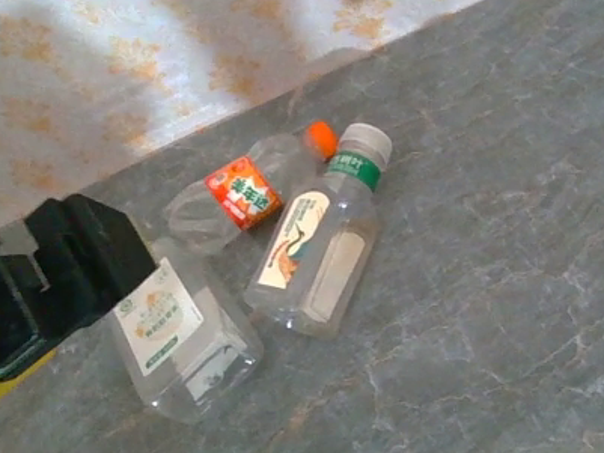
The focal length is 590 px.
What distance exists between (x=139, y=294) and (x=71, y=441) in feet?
0.486

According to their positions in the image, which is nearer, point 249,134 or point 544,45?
point 544,45

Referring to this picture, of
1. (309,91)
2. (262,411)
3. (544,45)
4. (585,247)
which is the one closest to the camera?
(585,247)

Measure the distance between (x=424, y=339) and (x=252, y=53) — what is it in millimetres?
342

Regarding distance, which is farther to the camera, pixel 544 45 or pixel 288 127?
pixel 288 127

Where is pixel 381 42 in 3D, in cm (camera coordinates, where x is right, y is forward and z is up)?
(7.8, 57.6, 17.6)

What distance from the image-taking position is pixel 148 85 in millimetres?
625

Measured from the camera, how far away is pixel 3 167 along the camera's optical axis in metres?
0.722

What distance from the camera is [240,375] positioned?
44.1cm

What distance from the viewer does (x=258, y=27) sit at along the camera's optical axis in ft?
1.867

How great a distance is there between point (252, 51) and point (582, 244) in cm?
36.8

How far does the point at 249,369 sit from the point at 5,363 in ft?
0.621

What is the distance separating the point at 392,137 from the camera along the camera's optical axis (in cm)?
50.1

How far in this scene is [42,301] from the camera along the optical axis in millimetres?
286

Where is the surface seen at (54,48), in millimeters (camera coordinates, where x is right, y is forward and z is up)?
(-227, 594, 164)

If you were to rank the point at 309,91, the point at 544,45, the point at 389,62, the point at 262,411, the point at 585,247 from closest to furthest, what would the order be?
the point at 585,247
the point at 262,411
the point at 544,45
the point at 389,62
the point at 309,91

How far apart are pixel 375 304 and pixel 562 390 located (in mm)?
146

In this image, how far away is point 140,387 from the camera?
427mm

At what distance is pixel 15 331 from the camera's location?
0.274 meters

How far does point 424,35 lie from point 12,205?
53.7 cm

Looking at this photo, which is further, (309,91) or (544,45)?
(309,91)

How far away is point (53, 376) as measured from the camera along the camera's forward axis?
572 mm

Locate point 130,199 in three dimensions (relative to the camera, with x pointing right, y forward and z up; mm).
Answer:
(-181, 663, 28)
